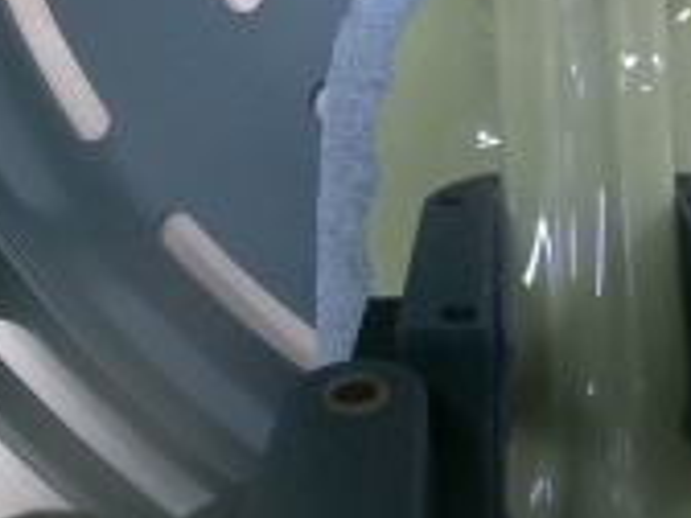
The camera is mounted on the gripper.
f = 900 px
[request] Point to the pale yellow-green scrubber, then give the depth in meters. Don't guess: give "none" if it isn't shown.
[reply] 594,92, 0.09 m
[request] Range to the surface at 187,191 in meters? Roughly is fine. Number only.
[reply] 0.19
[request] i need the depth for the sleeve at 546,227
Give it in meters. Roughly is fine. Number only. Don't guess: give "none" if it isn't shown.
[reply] none
